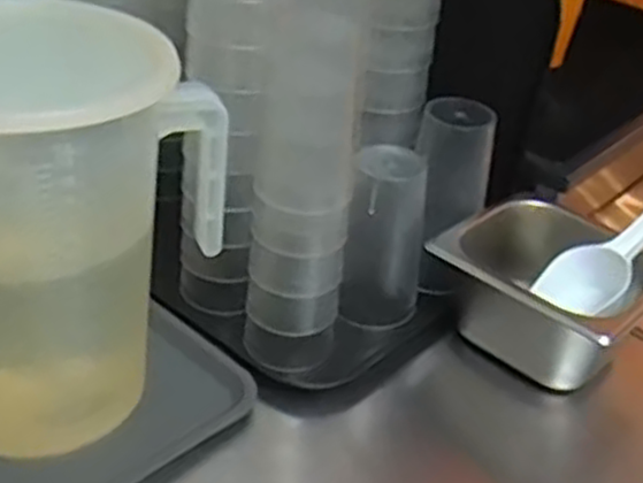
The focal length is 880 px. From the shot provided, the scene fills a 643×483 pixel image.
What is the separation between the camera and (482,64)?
0.757 meters

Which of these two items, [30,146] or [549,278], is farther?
[549,278]

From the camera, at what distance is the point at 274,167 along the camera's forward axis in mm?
642

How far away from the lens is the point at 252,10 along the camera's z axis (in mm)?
609

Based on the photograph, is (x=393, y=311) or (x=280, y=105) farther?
(x=393, y=311)

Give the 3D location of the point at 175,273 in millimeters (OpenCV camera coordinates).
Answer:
(-129, 28, 776)

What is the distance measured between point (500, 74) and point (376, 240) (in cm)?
18.2

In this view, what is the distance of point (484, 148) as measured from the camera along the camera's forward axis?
0.777m

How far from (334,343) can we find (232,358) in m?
0.094

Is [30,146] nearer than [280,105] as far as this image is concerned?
Yes

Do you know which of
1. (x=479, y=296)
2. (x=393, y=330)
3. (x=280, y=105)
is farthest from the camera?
(x=393, y=330)

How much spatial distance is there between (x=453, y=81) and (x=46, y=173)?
1.350 feet

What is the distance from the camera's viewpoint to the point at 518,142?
2.663 ft

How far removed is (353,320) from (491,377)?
0.426ft

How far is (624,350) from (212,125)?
454 mm

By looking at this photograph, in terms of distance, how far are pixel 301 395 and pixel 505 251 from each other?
0.800 ft

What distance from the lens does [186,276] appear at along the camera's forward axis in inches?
30.42

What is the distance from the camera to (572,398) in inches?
30.36

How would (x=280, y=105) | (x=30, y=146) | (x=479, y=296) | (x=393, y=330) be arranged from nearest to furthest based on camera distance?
(x=30, y=146), (x=280, y=105), (x=479, y=296), (x=393, y=330)

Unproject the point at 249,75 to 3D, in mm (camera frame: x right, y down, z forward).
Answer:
(-53, -121, 635)

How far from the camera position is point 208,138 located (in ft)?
2.014

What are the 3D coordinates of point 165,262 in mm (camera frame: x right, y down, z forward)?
(-137, 19, 768)

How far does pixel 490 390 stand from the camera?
0.772 m
